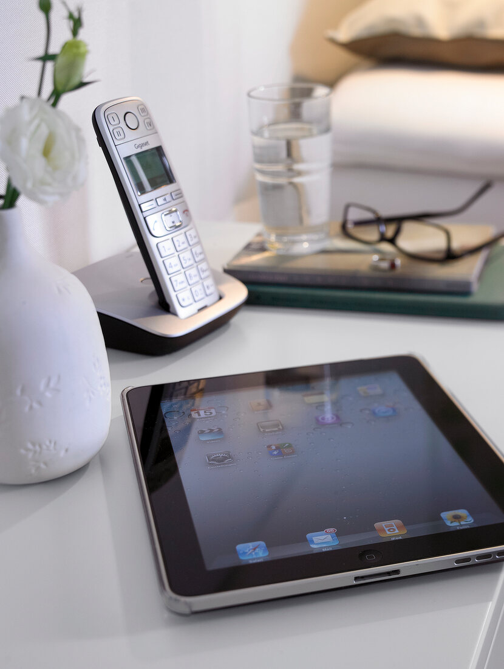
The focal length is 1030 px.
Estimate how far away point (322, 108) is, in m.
0.79
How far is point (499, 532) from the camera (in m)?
0.53
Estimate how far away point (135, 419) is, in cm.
59.2
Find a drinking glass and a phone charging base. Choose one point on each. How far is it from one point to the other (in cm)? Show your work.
Drinking glass: at (293, 164), depth ≈ 79.3 cm
Phone charging base: at (143, 307), depth ≈ 67.9 cm
Difference in the image plane ≈ 15.2 cm
Depth difference = 79.3 - 67.9 = 11.4 cm
Straight-line distance = sqrt(difference in the image plane^2 + depth difference^2) = sqrt(15.2^2 + 11.4^2) = 19.0 cm
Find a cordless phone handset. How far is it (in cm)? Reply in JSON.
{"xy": [155, 206], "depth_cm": 66.5}
